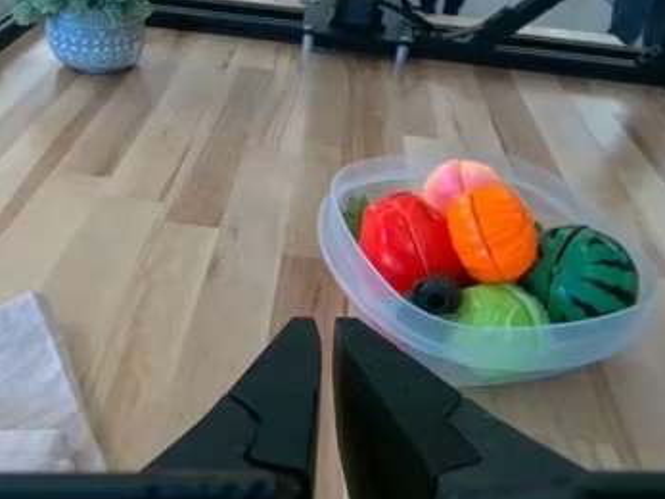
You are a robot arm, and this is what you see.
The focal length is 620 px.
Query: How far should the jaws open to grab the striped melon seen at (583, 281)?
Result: It measures about 5.6 centimeters.
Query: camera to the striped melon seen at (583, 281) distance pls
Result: The depth is 31.0 centimeters.
